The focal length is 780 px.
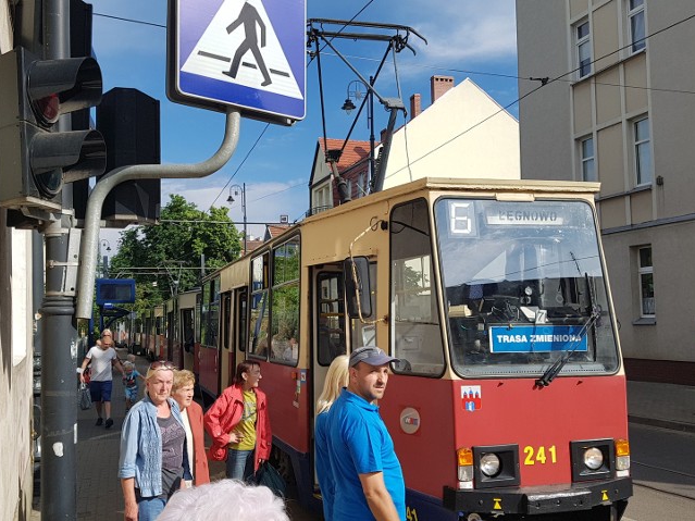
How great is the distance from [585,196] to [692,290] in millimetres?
13517

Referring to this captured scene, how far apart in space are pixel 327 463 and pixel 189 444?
1.63 m

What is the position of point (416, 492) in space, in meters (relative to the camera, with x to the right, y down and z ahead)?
(0.49, 1.65, 5.59)

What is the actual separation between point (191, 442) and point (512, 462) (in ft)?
7.25

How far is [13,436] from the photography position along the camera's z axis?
5646 millimetres

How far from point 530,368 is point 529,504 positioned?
0.95 meters

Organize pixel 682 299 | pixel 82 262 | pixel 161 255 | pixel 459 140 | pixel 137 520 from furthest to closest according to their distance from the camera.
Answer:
pixel 161 255
pixel 459 140
pixel 682 299
pixel 137 520
pixel 82 262

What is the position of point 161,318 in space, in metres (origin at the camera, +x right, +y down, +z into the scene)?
(-7.63, 2.37, 31.73)

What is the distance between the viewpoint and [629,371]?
20208mm

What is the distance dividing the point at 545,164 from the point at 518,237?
19.1 metres

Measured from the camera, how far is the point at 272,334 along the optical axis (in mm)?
9263

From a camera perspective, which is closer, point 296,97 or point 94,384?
point 296,97

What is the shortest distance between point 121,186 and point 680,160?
1761 centimetres

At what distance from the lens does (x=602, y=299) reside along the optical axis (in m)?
6.03

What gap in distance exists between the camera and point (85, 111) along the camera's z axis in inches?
182

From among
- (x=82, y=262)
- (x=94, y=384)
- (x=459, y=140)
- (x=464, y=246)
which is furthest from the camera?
(x=459, y=140)

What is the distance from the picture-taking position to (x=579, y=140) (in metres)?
22.8

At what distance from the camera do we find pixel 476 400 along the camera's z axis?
5.42 metres

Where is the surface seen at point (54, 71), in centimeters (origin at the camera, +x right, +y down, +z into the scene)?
(-125, -81, 329)

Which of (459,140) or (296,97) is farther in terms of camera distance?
(459,140)

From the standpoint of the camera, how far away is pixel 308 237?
787cm

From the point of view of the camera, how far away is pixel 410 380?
584 cm
